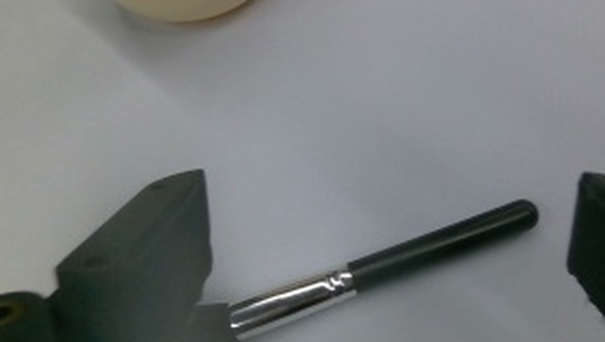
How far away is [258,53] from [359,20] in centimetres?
5.2

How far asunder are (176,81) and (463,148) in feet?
0.453

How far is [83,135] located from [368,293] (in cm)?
15.1

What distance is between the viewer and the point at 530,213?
165mm

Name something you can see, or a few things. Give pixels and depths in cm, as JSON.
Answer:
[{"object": "brush", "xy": [398, 265], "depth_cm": 16.9}]

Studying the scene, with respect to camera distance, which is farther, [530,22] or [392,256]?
[530,22]

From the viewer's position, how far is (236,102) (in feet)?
0.724

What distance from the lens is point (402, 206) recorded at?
0.611 feet

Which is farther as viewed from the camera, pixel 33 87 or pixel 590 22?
pixel 33 87

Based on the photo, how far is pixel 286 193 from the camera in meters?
0.198

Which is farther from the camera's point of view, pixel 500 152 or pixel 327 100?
pixel 327 100

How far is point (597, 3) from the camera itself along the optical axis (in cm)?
20.4

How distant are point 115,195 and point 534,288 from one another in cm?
17.6

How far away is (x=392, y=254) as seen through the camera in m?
0.170

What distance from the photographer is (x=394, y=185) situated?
19.0 cm

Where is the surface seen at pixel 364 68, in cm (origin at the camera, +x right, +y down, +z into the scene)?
(2.9, -4.7, 21.5)

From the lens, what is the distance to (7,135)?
238mm

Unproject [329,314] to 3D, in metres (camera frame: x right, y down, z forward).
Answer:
(0.011, 0.054, 0.176)
